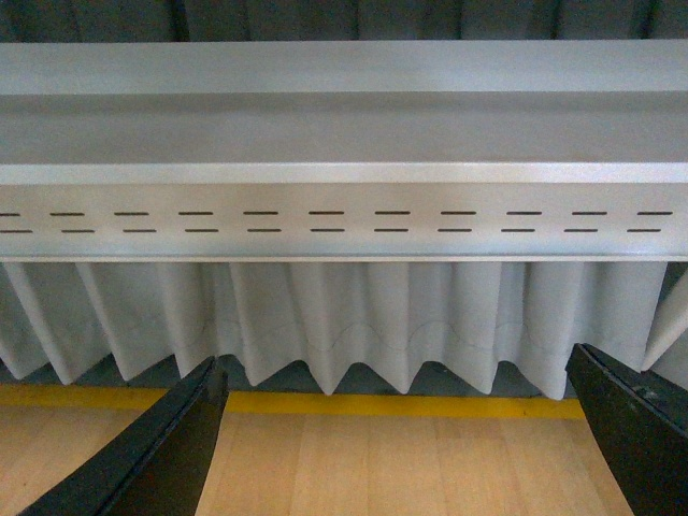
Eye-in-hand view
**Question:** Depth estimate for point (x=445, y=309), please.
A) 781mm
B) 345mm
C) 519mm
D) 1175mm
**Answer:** A

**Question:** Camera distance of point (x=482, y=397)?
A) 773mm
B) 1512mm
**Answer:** A

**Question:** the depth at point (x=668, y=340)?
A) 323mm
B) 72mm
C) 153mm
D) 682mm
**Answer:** D

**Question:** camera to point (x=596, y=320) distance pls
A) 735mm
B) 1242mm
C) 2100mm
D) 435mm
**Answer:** A

